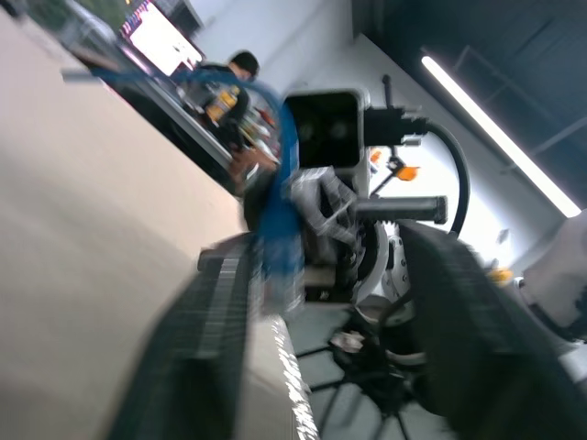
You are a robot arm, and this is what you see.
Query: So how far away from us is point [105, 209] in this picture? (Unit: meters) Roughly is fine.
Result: 0.30 m
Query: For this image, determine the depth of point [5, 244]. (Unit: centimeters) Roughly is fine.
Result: 19 cm
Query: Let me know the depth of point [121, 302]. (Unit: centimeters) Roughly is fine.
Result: 22 cm
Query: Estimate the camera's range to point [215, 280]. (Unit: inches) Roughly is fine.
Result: 3 in
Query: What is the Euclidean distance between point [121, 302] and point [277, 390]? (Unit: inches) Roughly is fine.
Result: 6 in
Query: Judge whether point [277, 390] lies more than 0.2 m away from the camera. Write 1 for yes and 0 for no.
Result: 1
